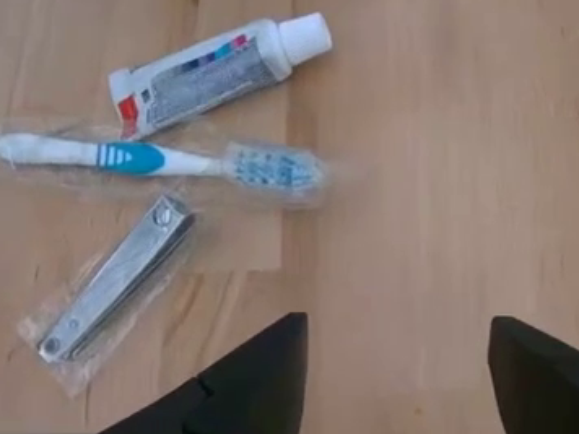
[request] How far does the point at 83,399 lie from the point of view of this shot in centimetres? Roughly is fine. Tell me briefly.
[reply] Close to 21 cm.
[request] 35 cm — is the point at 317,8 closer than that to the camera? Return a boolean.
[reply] true
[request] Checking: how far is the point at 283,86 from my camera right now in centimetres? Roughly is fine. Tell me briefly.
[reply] About 23 cm from the camera.
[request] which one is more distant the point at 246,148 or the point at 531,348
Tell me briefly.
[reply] Farther: the point at 246,148
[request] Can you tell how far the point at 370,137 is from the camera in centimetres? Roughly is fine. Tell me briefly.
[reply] Maybe 21 cm.
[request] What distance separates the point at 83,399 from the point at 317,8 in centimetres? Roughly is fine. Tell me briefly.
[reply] About 19 cm.
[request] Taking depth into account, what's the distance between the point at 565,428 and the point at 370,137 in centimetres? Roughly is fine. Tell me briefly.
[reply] ~16 cm
